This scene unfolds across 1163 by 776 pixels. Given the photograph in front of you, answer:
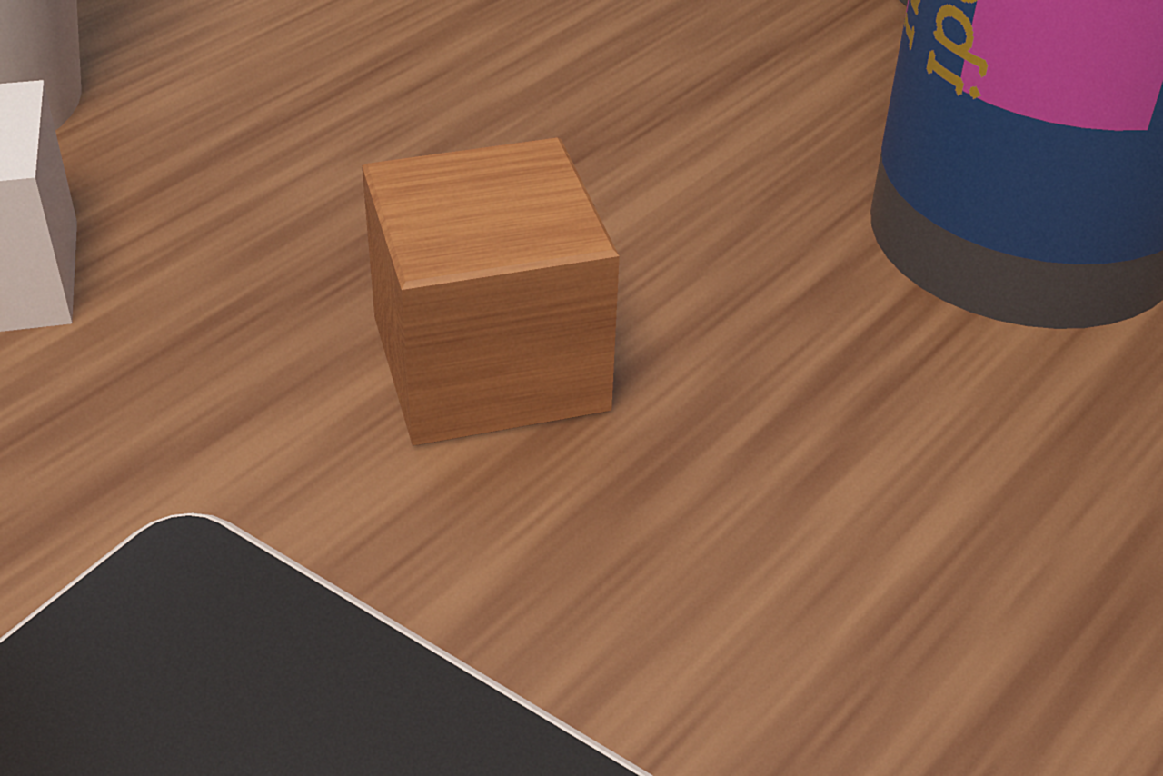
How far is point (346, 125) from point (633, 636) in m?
0.149

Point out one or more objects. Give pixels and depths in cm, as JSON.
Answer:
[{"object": "block", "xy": [491, 288], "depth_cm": 24.0}]

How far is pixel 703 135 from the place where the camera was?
13.04 inches

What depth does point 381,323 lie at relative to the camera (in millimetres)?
272

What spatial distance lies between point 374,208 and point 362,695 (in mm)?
82

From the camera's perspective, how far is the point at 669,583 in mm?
237

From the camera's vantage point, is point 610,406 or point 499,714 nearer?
point 499,714

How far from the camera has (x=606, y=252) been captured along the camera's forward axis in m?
0.242

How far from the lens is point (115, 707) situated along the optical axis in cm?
20.8

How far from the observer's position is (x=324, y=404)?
0.265 m

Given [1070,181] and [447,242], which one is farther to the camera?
[1070,181]

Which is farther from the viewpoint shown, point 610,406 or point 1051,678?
point 610,406

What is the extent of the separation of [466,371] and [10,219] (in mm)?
84

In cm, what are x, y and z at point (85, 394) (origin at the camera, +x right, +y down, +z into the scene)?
(-8.5, 0.1, 26.6)

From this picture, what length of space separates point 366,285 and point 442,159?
0.129 feet

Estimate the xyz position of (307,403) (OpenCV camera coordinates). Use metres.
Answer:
(-0.047, 0.003, 0.265)

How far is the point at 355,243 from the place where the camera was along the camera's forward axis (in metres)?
0.300

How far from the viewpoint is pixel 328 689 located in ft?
0.692
